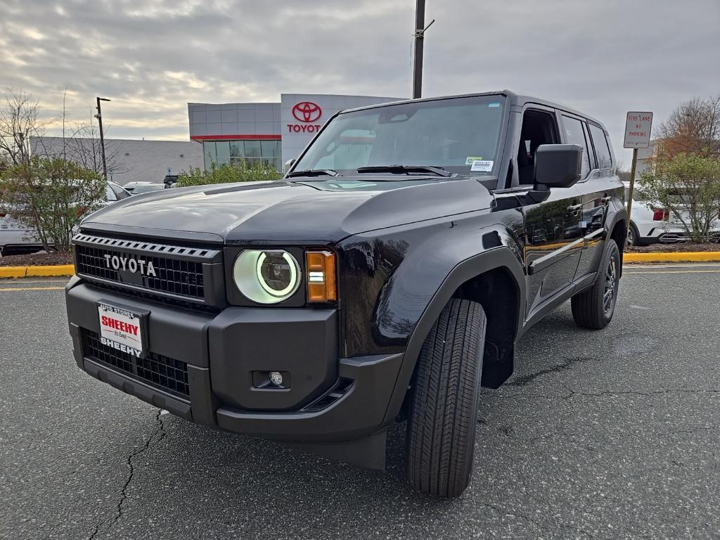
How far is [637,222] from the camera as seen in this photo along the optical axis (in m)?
9.64

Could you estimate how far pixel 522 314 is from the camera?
2.50 metres

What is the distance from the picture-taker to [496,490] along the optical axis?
212 cm

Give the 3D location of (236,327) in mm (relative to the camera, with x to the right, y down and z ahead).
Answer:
(-390, 181, 1580)

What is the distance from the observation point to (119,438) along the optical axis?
8.45 ft

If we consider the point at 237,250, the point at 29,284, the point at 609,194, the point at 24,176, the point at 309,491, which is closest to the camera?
the point at 237,250

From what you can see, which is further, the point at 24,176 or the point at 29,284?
the point at 24,176

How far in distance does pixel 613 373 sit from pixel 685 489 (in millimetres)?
1345

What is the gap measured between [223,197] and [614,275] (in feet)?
11.9

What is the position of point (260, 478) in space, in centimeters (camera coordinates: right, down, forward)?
(-44, 92, 221)

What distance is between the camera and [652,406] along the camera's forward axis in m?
2.92

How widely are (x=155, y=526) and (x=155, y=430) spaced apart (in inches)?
32.3

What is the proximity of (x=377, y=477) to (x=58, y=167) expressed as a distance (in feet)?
25.5

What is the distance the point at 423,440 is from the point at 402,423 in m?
0.91

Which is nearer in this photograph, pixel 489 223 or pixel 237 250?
pixel 237 250

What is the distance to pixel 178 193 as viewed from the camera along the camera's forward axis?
8.34 feet

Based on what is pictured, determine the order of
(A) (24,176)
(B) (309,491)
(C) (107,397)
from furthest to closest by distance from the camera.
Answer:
(A) (24,176), (C) (107,397), (B) (309,491)

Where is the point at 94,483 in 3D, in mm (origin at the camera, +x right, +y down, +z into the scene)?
(-1159, 932, 2182)

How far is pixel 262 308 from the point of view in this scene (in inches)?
64.3

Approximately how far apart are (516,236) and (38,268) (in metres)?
6.91

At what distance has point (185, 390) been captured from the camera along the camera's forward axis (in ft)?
5.82

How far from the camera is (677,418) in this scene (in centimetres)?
276

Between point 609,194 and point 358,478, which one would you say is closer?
point 358,478
